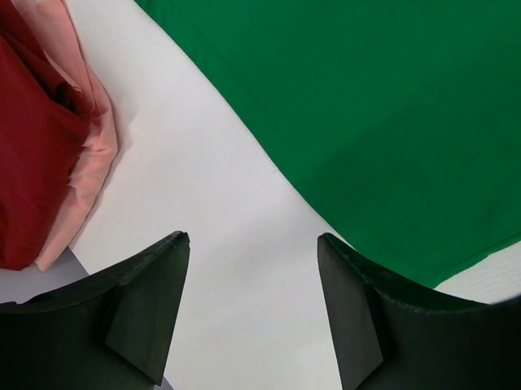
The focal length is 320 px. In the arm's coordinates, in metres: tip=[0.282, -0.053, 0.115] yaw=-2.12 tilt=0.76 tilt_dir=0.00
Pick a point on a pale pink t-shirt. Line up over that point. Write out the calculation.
Pale pink t-shirt: at (45, 16)
Going straight down, the gripper lands at: (314, 190)
Gap right in the picture ≈ -0.251 m
Gap up in the picture ≈ 0.142 m
Picture right, in the arm's axes = (cos(yaw), sin(yaw)) = (cos(-2.12), sin(-2.12)) = (-0.522, -0.853)
Picture up, in the arm's axes = (-sin(yaw), cos(yaw)) = (0.853, -0.522)
Move = gap right * picture right + gap up * picture up = -0.251 * (-0.522, -0.853) + 0.142 * (0.853, -0.522) = (0.252, 0.140) m
Goal = tip + move = (0.282, -0.053) + (0.252, 0.140) = (0.534, 0.087) m
Distance to move = sqrt(0.252^2 + 0.140^2) = 0.288 m
Lined up before the move (within 0.02 m)? 0.288 >= 0.02, so no
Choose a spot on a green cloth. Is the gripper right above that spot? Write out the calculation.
Green cloth: at (383, 105)
Going straight down, the gripper lands at: (314, 190)
Gap right in the picture ≈ 0.043 m
Gap up in the picture ≈ 0.059 m
Picture right, in the arm's axes = (cos(yaw), sin(yaw)) = (cos(-2.12), sin(-2.12)) = (-0.522, -0.853)
Picture up, in the arm's axes = (-sin(yaw), cos(yaw)) = (0.853, -0.522)
Move = gap right * picture right + gap up * picture up = 0.043 * (-0.522, -0.853) + 0.059 * (0.853, -0.522) = (0.028, -0.067) m
Goal = tip + move = (0.282, -0.053) + (0.028, -0.067) = (0.310, -0.120) m
Distance to move = sqrt(0.028^2 + (-0.067)^2) = 0.073 m
Lined up (within 0.02 m)? 0.073 >= 0.02, so no
